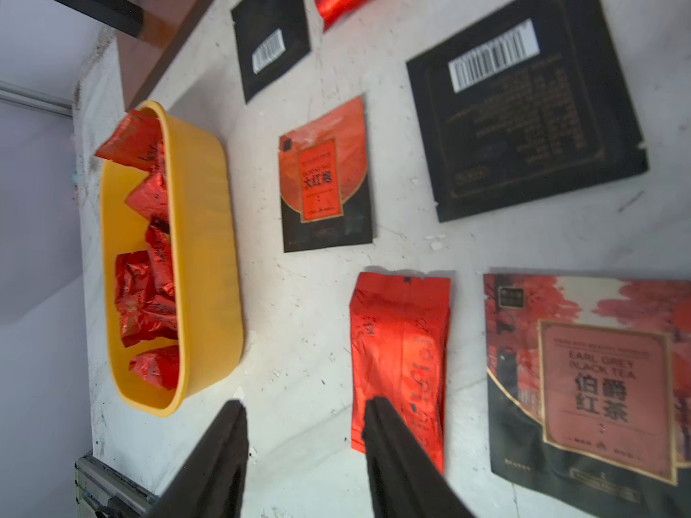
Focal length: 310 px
### If I nudge the red sachet at pixel x=400, y=347 away from the red emblem, which way does it travel in the photo, right or left?
Left

### If a laser dot intended for the red sachet at pixel x=400, y=347 fell on the red emblem, would the dot be off to the right or left of where it should be?
Right

